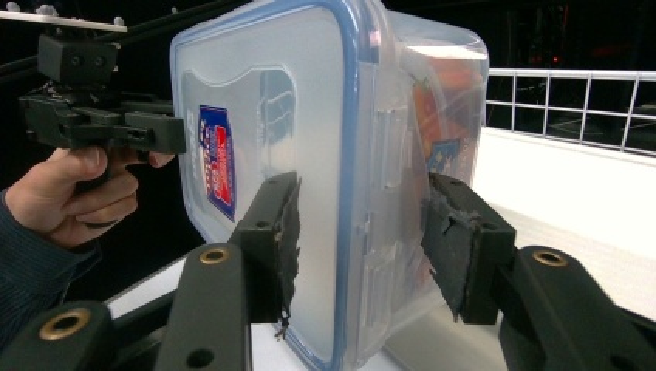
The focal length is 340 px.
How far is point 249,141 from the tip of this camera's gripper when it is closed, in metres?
0.076

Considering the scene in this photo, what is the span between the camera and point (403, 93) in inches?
3.34

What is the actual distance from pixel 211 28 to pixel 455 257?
169mm

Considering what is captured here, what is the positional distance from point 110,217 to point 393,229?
0.894ft

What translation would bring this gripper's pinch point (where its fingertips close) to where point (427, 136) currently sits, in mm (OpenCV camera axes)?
(25, -23, 2)

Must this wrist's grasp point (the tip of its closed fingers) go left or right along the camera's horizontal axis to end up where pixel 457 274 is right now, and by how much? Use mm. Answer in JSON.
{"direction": "right", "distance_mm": 22}

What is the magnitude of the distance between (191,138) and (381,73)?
7.22 inches

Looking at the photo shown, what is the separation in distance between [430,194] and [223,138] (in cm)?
12.9

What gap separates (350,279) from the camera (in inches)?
3.58

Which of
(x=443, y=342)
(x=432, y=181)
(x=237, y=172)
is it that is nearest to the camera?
(x=432, y=181)

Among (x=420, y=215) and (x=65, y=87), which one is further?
(x=65, y=87)

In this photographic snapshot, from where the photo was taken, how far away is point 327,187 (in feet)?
0.312

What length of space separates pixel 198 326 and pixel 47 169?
0.265m

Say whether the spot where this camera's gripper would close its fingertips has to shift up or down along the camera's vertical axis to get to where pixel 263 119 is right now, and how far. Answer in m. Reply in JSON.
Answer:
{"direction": "up", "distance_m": 0.034}

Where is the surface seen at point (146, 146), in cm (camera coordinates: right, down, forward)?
(-11.9, -2.6, 22.1)

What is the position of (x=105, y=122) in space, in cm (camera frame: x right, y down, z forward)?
(-14.3, -4.0, 21.6)

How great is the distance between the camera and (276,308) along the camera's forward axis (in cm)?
7.6

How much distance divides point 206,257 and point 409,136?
0.058m

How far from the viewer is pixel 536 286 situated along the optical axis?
6.2 cm

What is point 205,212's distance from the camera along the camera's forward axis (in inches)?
9.18

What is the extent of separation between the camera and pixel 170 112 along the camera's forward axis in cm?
26.6

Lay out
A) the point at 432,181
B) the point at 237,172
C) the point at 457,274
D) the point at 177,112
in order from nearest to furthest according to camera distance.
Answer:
the point at 457,274
the point at 432,181
the point at 237,172
the point at 177,112

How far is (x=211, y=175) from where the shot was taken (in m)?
0.212

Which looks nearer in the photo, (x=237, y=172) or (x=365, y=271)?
(x=365, y=271)

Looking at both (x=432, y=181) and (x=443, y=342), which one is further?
(x=443, y=342)

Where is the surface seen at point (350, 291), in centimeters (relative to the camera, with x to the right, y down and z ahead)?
(0.6, 2.9, 9.2)

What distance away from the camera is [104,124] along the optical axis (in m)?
0.217
